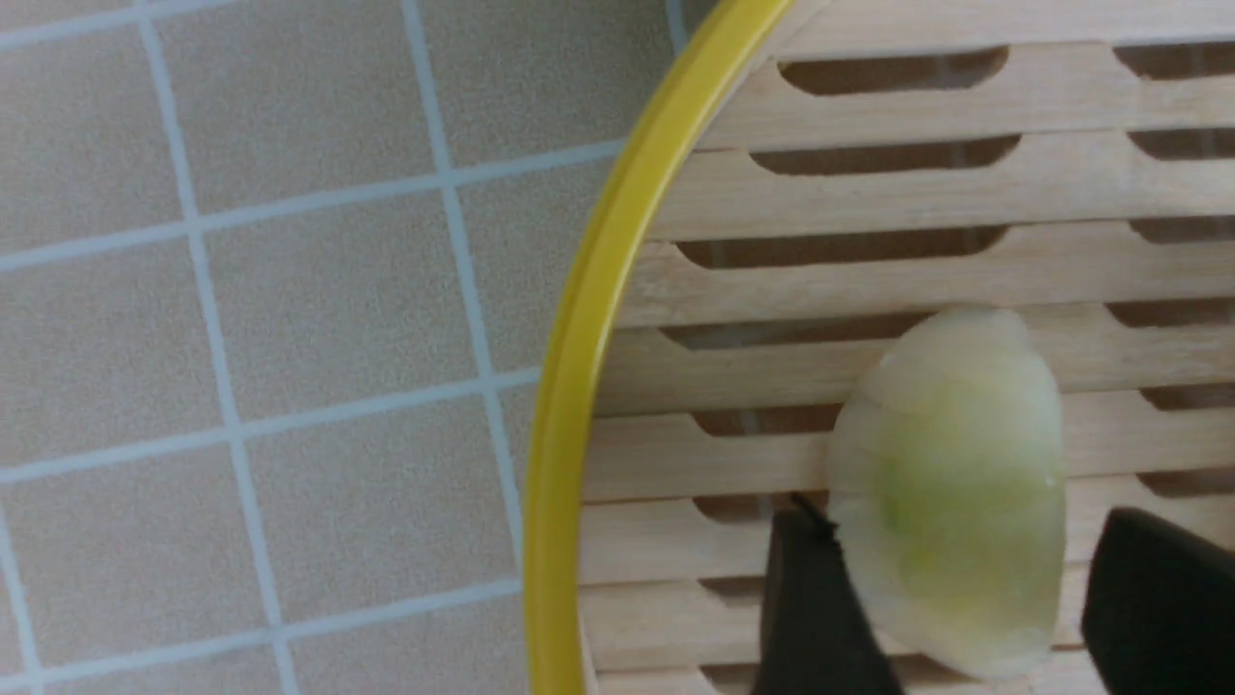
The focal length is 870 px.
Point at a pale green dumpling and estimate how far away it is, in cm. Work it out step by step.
Position in the image: (946, 450)
Opposite edges: (831, 499), (1063, 490)
Size in the image = sqrt((1063 - 831)**2 + (499 - 490)**2) = 232 px
True size ~ 3.4 cm
Distance = focal length * true size / size in the image = 870 * 3.4 / 232 = 12.8 cm
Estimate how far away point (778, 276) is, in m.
0.147
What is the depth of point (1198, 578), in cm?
9.5
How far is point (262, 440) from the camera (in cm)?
16.6
